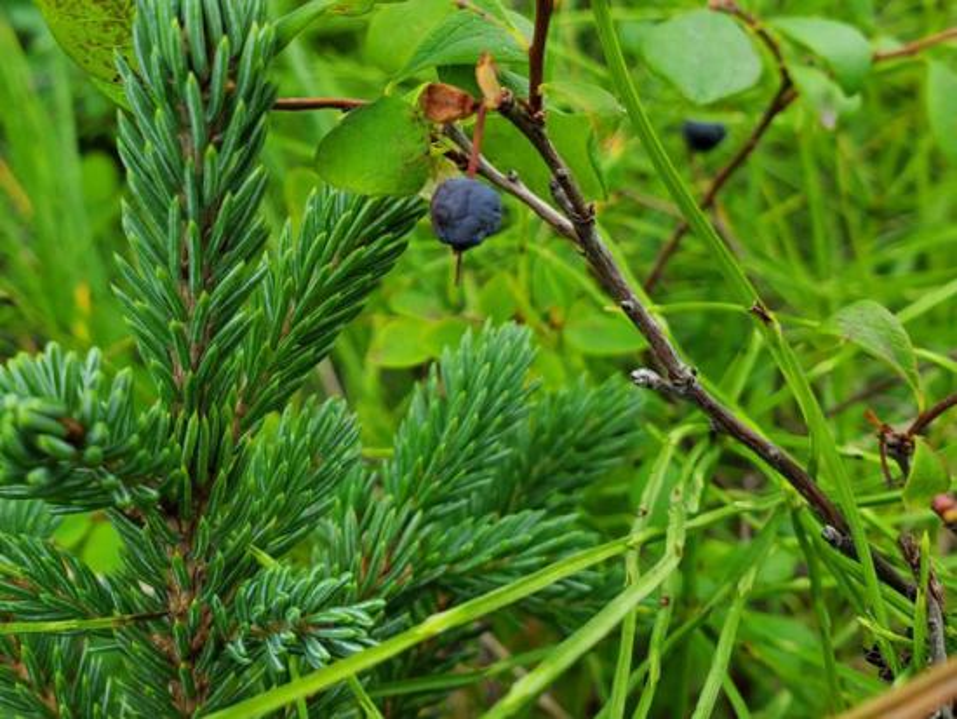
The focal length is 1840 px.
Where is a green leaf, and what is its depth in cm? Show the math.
Location: (703, 56)
Edge pixels: (646, 39), (759, 72)
Size in pixels = sqrt((759 - 646)^2 + (72 - 39)^2) = 118 px
True size ≈ 2.0 cm
Distance = focal length * true size / size in pixels = 1840 * 2.0 / 118 = 31.2 cm
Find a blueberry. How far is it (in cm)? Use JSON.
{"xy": [465, 213], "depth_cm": 22.0}
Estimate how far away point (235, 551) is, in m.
0.221
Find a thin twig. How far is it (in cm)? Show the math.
Location: (651, 326)
Edge pixels: (453, 131), (905, 594)
Size in pixels = sqrt((905 - 453)^2 + (594 - 131)^2) = 647 px
True size ≈ 8.0 cm
Distance = focal length * true size / size in pixels = 1840 * 8.0 / 647 = 22.8 cm
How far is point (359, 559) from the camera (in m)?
0.240
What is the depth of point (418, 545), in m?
0.244
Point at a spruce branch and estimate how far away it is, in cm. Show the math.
Location: (317, 291)
Edge pixels: (235, 429), (376, 199)
Size in pixels = sqrt((376 - 235)^2 + (429 - 199)^2) = 270 px
True size ≈ 3.4 cm
Distance = focal length * true size / size in pixels = 1840 * 3.4 / 270 = 23.2 cm
